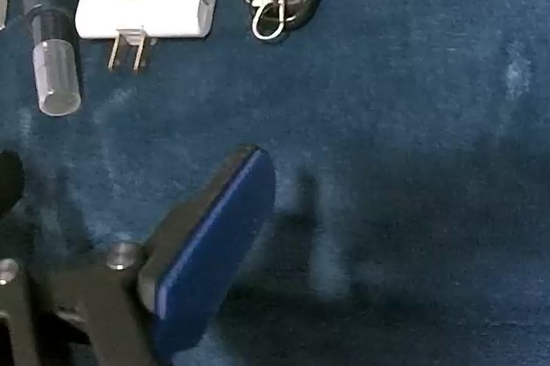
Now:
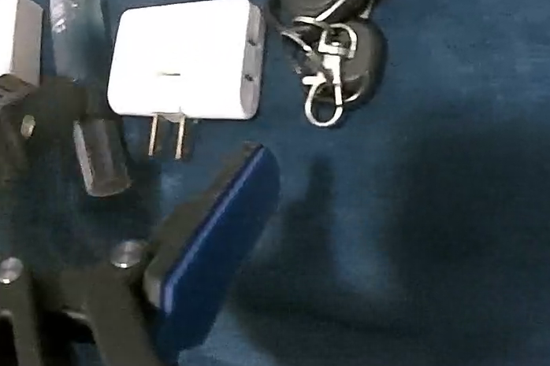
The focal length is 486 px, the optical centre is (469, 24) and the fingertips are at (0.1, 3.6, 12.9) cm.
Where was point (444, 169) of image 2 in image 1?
[364, 74]
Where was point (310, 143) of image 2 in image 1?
[254, 56]
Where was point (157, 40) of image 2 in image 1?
out of view
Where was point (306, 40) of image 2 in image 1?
out of view
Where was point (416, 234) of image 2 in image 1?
[340, 129]
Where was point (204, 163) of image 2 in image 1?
[160, 78]
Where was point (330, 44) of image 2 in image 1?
out of view
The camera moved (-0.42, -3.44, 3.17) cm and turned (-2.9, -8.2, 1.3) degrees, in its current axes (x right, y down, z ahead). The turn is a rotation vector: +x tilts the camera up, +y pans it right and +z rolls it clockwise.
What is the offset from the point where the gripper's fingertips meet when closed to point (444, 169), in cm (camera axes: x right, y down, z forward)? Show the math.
In image 1: (364, 74)
Lens distortion: small
Without the rotation = (364, 74) rotated by (2.9, 8.2, -1.3) degrees = (436, 50)
Parallax in y = 50 - 169 = -119 px
Pixels from centre = 50 - 24 = 26 px
Depth = (focal length * move down - pixels from centre * move ahead) / parallax = (486 * (-3.44) - 26 * 3.17) / (-119) = (-1671.84 - 82.42) / (-119) = -1754.26 / (-119) = 14.7 cm
Right of the camera ~ -0.8 cm
Down from the camera ~ 4.6 cm
Offset = (right, down, depth) - fingertips = (-0.8, 4.6, 14.7) - (0.1, 3.6, 12.9) = (-0.9, 1.0, 1.8) cm
Would closing now pinch that exact spot? maybe
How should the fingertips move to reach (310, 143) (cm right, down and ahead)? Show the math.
In image 1: (254, 56)
Lens distortion: significant, but it mostly cancels in the depth
Without the rotation = (254, 56) rotated by (2.9, 8.2, -1.3) degrees = (334, 34)
Parallax in y = 34 - 143 = -109 px
Pixels from centre = 34 - 24 = 10 px
Depth = (focal length * move down - pixels from centre * move ahead) / parallax = (486 * (-3.44) - 10 * 3.17) / (-109) = (-1671.84 - 31.7) / (-109) = -1703.54 / (-109) = 15.6 cm
Right of the camera ~ -5.4 cm
Down from the camera ~ 4.1 cm
Offset = (right, down, depth) - fingertips = (-5.4, 4.1, 15.6) - (0.1, 3.6, 12.9) = (-5.5, 0.5, 2.7) cm
Would closing now pinch that exact spot? no
